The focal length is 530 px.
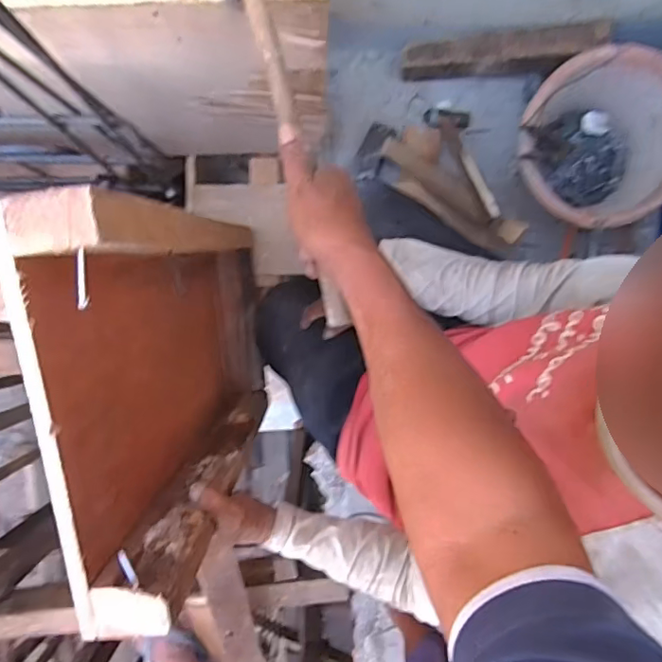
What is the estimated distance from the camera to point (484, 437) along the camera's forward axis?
31.6 cm

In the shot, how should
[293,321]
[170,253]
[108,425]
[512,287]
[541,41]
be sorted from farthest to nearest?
1. [541,41]
2. [293,321]
3. [512,287]
4. [170,253]
5. [108,425]

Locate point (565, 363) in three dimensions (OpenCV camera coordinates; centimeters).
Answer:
(22.7, 3.6, 51.3)

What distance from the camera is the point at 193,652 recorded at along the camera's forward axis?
3.103ft

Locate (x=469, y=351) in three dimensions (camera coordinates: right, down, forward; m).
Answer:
(0.170, 0.032, 0.656)

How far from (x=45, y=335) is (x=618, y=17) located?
96.7 centimetres

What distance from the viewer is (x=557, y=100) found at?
93.8 cm

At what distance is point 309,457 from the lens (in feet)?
3.588

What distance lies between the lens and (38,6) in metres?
0.528

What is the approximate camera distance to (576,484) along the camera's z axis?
0.394 metres

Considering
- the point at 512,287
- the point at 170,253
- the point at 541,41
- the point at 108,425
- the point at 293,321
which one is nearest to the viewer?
the point at 108,425

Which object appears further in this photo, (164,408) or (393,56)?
(393,56)

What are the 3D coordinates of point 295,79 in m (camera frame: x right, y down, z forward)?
(-0.045, -0.301, 0.696)

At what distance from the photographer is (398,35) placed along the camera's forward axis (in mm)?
967

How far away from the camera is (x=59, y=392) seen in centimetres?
36.5

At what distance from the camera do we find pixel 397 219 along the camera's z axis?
796mm

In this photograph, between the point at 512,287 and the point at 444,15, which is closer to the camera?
the point at 512,287

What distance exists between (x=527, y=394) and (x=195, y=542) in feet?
1.141

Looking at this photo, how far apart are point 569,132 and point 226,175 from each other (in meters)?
0.645

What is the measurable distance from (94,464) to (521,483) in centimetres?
31.5

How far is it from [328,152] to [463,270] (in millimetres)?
433

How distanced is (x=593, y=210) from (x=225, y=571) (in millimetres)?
861

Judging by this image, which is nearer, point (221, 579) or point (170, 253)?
point (170, 253)
